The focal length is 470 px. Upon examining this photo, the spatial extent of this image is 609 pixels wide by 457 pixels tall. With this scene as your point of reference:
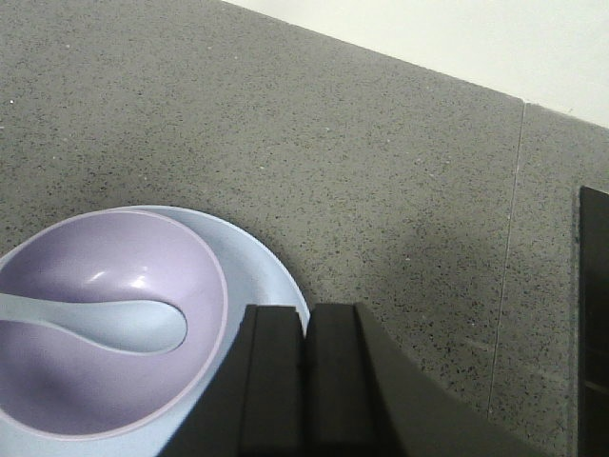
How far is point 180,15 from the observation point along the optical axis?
1.744ft

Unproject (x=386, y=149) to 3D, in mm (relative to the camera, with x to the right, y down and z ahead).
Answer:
(77, -61, 449)

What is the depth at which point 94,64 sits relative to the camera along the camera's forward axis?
46.6cm

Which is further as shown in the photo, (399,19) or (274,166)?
(399,19)

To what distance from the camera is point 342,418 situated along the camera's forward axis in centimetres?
7.6

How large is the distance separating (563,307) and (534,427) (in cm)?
10.2

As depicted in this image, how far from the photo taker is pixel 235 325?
1.051 feet

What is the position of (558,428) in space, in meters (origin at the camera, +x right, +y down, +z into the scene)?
(0.169, 0.145, 0.318)

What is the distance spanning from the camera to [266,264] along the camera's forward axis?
330mm

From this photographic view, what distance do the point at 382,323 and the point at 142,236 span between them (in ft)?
0.584

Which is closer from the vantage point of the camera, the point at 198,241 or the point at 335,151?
the point at 198,241

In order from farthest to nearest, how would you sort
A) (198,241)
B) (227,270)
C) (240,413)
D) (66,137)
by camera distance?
1. (66,137)
2. (227,270)
3. (198,241)
4. (240,413)

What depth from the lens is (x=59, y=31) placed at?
0.489 meters

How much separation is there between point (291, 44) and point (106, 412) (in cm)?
40.9

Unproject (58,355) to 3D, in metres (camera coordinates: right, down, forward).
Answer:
(-0.149, 0.086, 0.286)

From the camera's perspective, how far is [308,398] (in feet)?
0.264

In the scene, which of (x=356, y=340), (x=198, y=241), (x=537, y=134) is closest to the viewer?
(x=356, y=340)

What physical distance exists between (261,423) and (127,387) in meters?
0.244

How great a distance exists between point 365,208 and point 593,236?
199 millimetres

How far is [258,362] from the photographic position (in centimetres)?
8.7

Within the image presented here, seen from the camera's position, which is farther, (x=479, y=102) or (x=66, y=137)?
(x=479, y=102)

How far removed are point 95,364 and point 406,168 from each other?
29.8 cm

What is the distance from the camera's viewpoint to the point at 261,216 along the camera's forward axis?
1.260 feet
